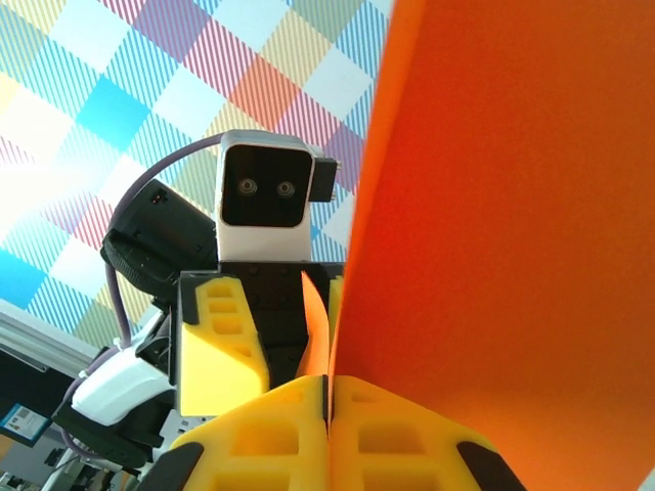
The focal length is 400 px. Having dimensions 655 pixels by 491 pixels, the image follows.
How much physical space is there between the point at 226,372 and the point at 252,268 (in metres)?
0.075

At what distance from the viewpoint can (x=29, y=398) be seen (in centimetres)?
51.8

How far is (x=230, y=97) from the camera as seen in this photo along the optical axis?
0.572 meters

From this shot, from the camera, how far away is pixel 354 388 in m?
0.082

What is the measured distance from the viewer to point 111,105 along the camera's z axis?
0.538 meters

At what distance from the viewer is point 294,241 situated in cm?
21.2

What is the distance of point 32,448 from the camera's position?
500 millimetres

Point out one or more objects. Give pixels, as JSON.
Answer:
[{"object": "paper", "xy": [512, 205]}]

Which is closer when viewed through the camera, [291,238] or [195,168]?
[291,238]

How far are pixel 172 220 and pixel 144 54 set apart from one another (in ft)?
1.291

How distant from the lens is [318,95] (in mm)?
597

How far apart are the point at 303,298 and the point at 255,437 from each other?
0.141 metres

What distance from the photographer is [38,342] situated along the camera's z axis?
0.541 m

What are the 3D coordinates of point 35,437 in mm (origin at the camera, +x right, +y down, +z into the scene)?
(-364, 241, 504)

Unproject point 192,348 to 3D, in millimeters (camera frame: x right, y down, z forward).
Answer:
(-45, 35, 139)

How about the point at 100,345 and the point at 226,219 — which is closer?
the point at 226,219

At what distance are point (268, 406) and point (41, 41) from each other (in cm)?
62.4

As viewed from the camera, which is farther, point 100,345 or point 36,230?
point 100,345
